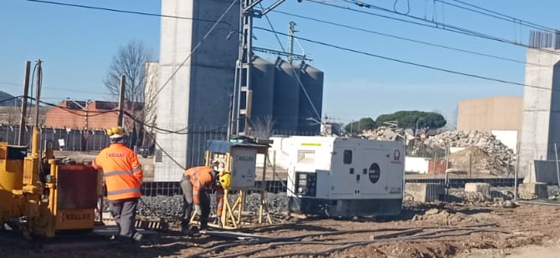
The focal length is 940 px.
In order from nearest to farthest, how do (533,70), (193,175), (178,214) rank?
1. (193,175)
2. (178,214)
3. (533,70)

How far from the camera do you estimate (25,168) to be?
1482 centimetres

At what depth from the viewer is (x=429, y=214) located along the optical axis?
1037 inches

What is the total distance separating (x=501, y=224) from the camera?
2497 centimetres

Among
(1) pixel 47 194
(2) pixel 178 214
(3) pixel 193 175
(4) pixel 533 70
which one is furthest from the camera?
(4) pixel 533 70

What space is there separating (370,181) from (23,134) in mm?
11841

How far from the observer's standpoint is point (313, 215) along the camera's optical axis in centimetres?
2426

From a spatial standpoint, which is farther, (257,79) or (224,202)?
(257,79)

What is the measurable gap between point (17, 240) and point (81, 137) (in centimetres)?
3758

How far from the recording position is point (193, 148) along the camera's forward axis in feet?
95.7

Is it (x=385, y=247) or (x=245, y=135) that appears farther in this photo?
(x=245, y=135)

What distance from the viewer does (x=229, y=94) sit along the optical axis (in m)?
32.6

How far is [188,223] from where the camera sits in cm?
1811

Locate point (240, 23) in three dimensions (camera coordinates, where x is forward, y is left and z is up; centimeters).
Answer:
(2838, 119, 313)

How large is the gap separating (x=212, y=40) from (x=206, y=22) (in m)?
0.72

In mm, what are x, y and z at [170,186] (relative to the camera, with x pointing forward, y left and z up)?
(23054, 2700, -1418)

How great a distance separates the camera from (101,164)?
14.8m

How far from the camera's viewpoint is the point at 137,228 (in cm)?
1655

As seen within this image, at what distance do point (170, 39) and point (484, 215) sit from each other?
11.8 metres

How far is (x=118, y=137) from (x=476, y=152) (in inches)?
1811

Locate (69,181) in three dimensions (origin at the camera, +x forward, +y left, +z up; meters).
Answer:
(14.62, 3.32, -0.82)

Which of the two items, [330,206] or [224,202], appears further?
[330,206]

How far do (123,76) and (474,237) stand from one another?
8.09 m
